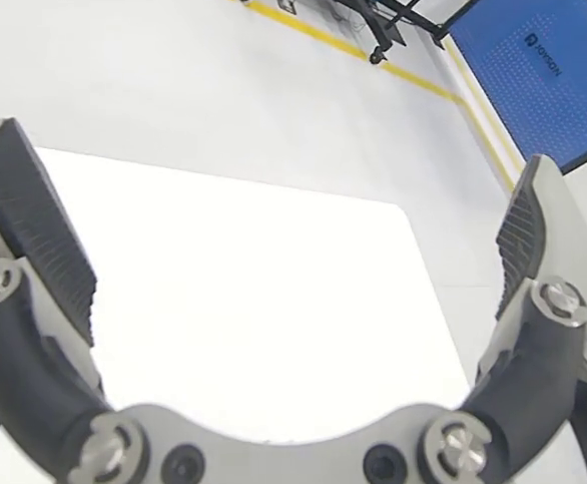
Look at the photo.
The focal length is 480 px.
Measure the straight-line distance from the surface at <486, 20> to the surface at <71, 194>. 363 centimeters.
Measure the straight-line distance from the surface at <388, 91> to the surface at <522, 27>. 127 centimeters.
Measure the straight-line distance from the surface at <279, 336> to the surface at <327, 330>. 7 centimeters.
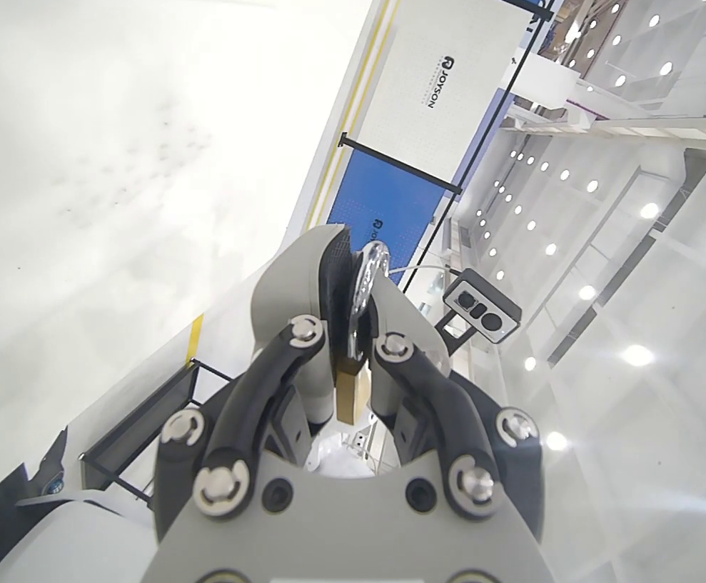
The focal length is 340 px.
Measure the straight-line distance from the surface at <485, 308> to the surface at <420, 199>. 289 centimeters.
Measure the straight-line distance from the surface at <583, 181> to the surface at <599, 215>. 146 centimeters.
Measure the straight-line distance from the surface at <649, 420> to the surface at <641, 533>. 215 centimeters.
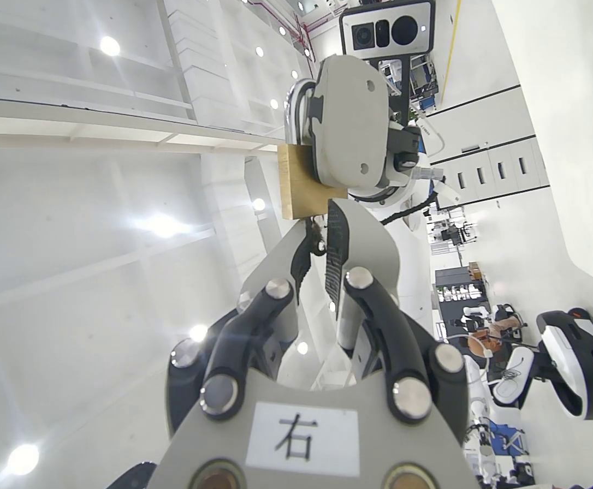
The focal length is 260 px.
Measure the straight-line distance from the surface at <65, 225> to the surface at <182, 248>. 115 centimeters.
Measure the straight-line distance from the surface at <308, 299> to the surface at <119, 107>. 415 centimeters.
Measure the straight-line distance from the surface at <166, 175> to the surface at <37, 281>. 164 centimeters.
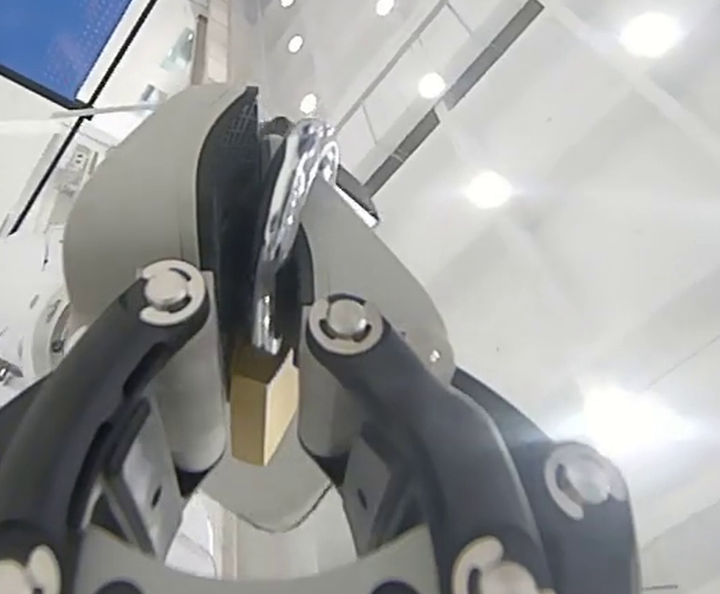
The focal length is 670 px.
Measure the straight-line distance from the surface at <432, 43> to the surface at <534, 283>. 430 centimeters.
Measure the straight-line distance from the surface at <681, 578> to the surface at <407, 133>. 664 centimeters.
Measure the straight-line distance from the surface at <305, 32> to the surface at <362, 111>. 236 centimeters.
